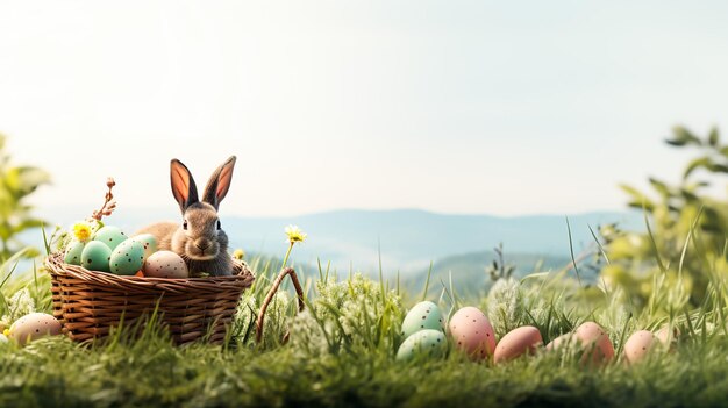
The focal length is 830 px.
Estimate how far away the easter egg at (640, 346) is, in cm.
286.1
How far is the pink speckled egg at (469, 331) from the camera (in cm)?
287.9
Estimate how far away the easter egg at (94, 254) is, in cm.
290.4
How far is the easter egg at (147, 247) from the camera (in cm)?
305.1
